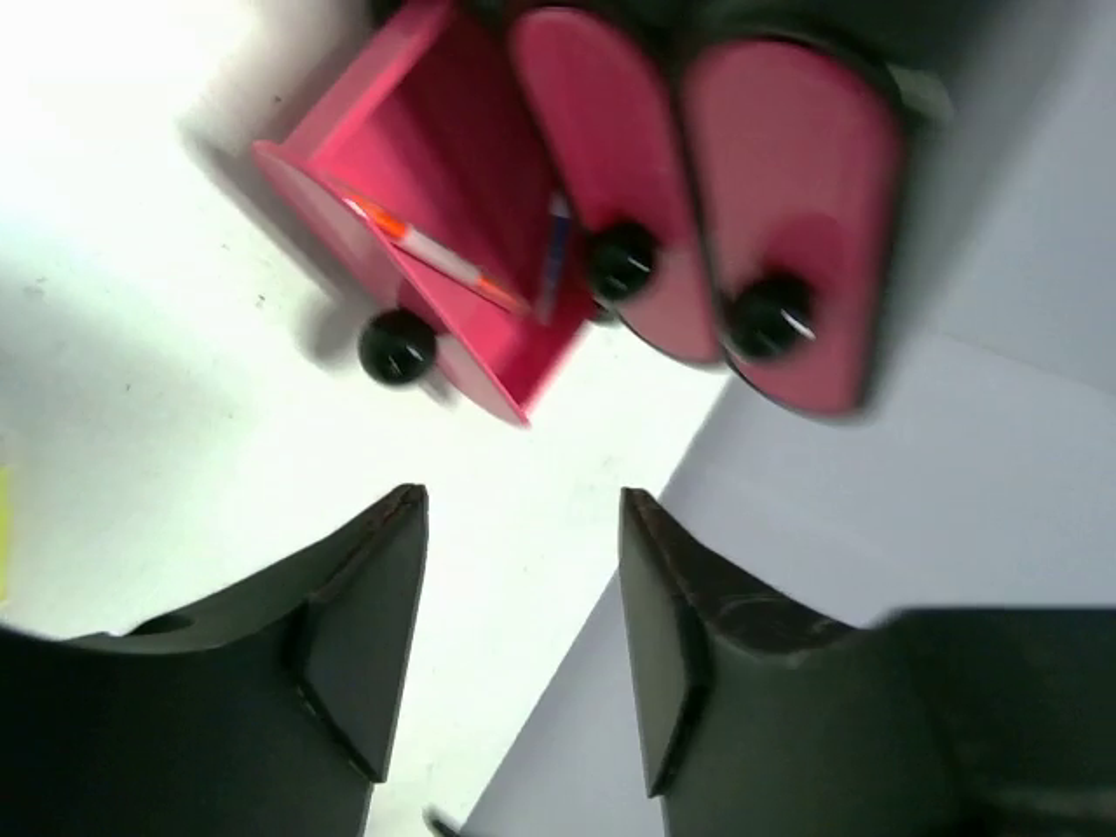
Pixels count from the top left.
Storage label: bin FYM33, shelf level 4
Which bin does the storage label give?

The label gives bin FYM33.

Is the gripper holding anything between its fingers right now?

No, nothing is held.

how wide the round black knob located at (768, 314) is?

about 2.4 cm

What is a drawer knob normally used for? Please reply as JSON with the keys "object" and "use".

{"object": "drawer knob", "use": "gripping to pull a drawer open or push it closed"}

Between the blue pen located at (557, 255) and the orange pen located at (429, 255), which is nearer the lens?

the orange pen

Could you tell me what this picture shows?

A dark two-fingered gripper hovers over a white surface near a small unit of pinkish-red drawers with round black knobs, one of them pulled open with pen-like items inside.

